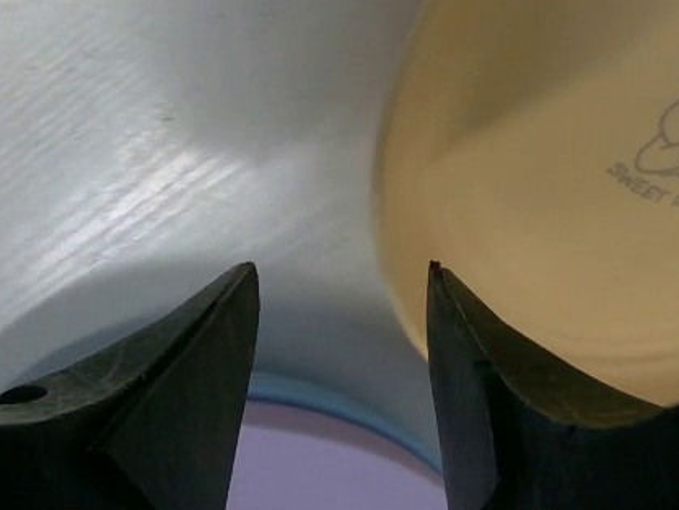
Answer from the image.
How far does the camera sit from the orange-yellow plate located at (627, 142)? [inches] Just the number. 7.2
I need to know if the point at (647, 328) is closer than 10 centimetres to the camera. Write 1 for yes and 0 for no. 0
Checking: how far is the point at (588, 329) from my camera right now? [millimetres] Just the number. 220
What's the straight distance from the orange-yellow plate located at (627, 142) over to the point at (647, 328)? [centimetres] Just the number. 7.4
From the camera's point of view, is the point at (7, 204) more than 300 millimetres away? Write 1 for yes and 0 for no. 0
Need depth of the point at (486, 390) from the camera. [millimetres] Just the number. 80
